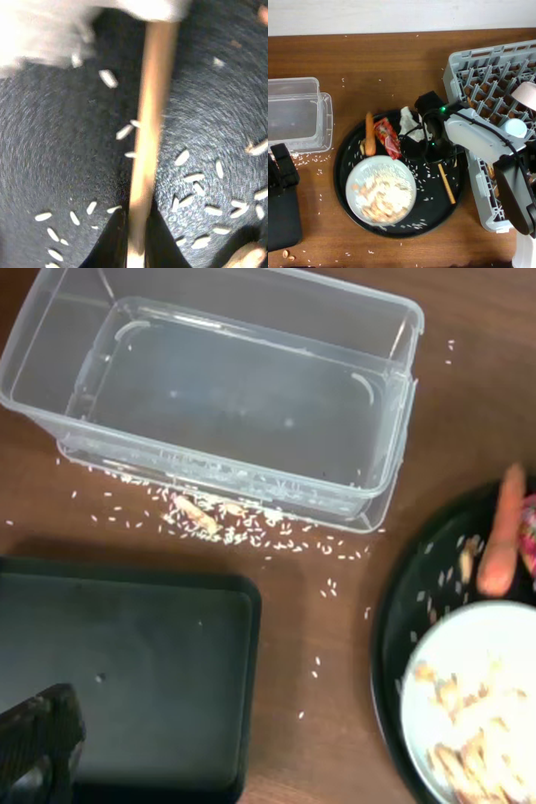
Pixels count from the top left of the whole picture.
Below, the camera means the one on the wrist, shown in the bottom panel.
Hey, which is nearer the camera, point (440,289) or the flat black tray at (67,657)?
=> The flat black tray at (67,657).
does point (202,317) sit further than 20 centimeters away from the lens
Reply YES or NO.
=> YES.
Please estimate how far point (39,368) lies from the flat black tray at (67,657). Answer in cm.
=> About 24.9 centimeters.
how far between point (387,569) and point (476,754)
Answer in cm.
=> About 17.5 centimeters.
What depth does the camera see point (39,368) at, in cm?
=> About 43.8 centimeters.
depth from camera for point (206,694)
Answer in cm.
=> About 42.1 centimeters.
